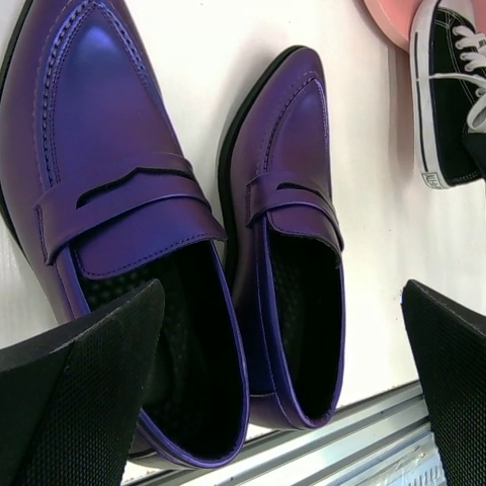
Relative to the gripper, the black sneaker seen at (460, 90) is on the right.
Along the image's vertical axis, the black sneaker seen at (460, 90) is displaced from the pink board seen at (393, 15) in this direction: down.
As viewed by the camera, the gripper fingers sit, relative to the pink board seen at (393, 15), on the left.
